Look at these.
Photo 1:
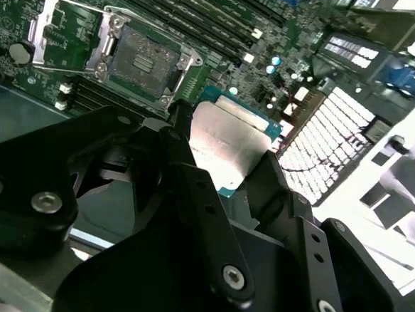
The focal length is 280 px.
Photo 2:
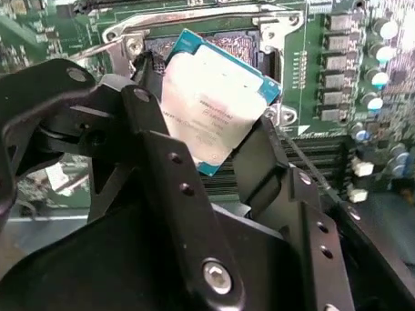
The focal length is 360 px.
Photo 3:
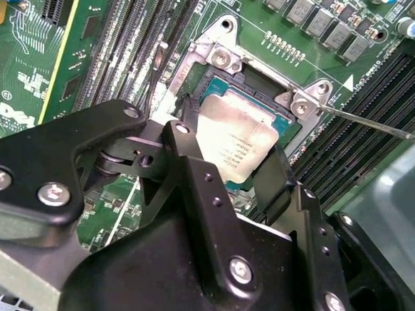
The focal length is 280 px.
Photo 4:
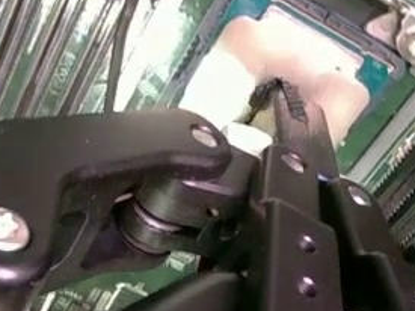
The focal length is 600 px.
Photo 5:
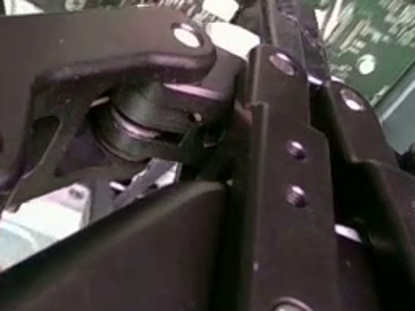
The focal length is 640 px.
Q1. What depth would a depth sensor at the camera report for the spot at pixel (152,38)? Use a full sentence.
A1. The estimated depth of the spot at pixel (152,38) from the camera is 11.0 cm.

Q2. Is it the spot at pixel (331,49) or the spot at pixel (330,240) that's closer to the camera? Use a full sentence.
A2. In the comparison between the spot at pixel (331,49) and the spot at pixel (330,240), the closer to the camera is the spot at pixel (330,240).

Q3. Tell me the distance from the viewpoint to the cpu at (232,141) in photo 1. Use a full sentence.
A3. The distance between the lens and the cpu at (232,141) in photo 1 is 14.7 cm.

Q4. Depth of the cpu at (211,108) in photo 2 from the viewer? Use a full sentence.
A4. The cpu at (211,108) in photo 2 appears at a camera distance of 14.8 cm.

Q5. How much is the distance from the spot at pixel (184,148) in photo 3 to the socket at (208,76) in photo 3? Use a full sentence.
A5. In the real scene, the spot at pixel (184,148) in photo 3 and the socket at (208,76) in photo 3 are separated by 4.9 cm, point to point.

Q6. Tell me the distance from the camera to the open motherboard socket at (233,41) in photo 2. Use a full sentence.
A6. The depth of the open motherboard socket at (233,41) in photo 2 is 18.4 cm.

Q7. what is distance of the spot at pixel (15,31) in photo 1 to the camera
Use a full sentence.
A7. The range from the camera to the spot at pixel (15,31) in photo 1 is 27.1 cm.

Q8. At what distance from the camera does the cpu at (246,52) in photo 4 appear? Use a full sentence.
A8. In camera coordinates, the cpu at (246,52) in photo 4 has a depth of 15.1 cm.

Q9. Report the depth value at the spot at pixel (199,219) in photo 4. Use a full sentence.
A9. Along the camera's viewing axis, the spot at pixel (199,219) in photo 4 is 11.5 cm out.

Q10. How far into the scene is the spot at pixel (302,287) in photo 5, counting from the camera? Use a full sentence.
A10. Measured from the camera, the spot at pixel (302,287) in photo 5 is 7.3 cm away.

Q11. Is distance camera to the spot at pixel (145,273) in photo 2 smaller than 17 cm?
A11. yep

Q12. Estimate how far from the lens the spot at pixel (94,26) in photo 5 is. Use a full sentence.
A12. The spot at pixel (94,26) in photo 5 sits 10.5 cm from the camera.

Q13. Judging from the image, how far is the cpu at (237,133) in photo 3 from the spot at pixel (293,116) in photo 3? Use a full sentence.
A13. The spot at pixel (293,116) in photo 3 lies at a distance from the cpu at (237,133) in photo 3 of about 3.1 cm.

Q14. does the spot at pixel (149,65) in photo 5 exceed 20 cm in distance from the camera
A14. nope

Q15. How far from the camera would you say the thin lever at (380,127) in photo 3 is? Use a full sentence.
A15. The photo places the thin lever at (380,127) in photo 3 at a depth of 10.5 cm.

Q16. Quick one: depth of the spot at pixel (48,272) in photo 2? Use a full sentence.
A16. The camera is separated from the spot at pixel (48,272) in photo 2 by 6.0 cm.

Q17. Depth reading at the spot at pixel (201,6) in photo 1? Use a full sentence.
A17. The photo places the spot at pixel (201,6) in photo 1 at a depth of 25.4 cm.

